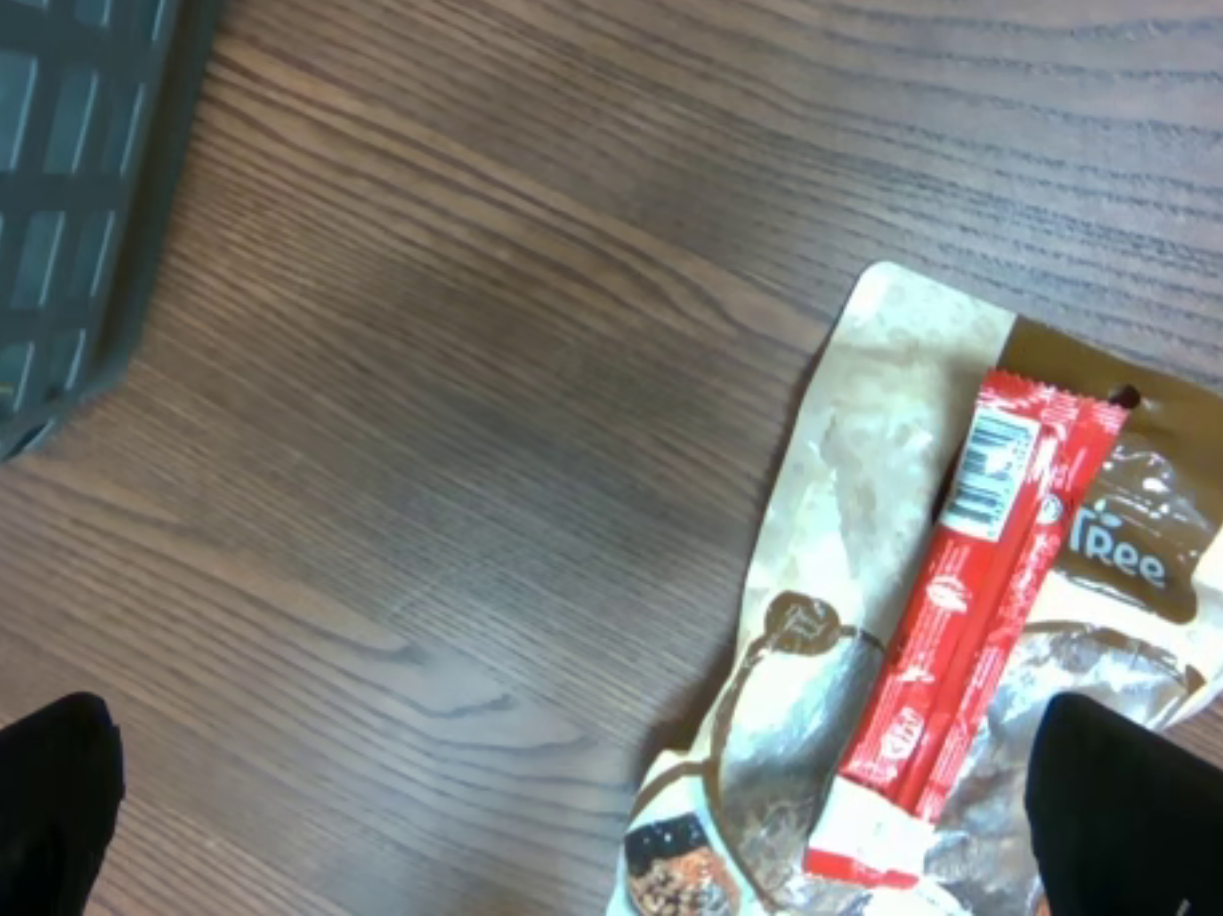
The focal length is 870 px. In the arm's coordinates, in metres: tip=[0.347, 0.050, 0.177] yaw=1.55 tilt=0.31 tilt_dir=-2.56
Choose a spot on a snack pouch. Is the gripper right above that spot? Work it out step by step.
Snack pouch: pixel (1210, 559)
Spot straight below the gripper: (660, 432)
Error right in the picture ≈ 0.151 m
Error up in the picture ≈ -0.024 m
Picture right, in the arm's axes = (cos(yaw), sin(yaw)) = (cos(1.55), sin(1.55)) = (0.021, 1.000)
Picture up, in the arm's axes = (-sin(yaw), cos(yaw)) = (-1.000, 0.021)
Move = error right × picture right + error up × picture up = 0.151 × (0.021, 1.000) + (-0.024) × (-1.000, 0.021) = (0.027, 0.150) m
New position = tip + move = (0.347, 0.050) + (0.027, 0.150) = (0.374, 0.200) m
Distance to move = √(0.027² + 0.150²) = 0.152 m
Lined up (within 0.02 m)? 0.152 ≥ 0.02, so no
